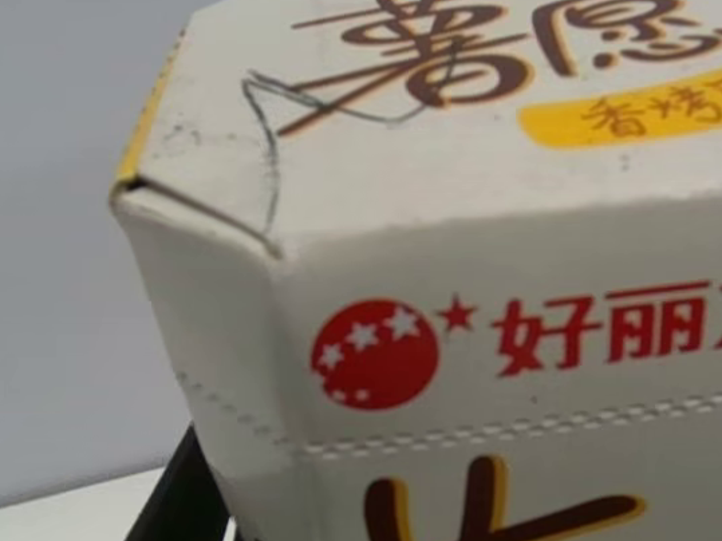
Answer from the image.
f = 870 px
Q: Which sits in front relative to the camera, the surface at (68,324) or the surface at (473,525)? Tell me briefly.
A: The surface at (473,525), it seems.
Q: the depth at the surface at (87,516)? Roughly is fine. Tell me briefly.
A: Close to 39 cm.
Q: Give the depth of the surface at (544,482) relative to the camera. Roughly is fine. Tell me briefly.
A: Maybe 7 cm.
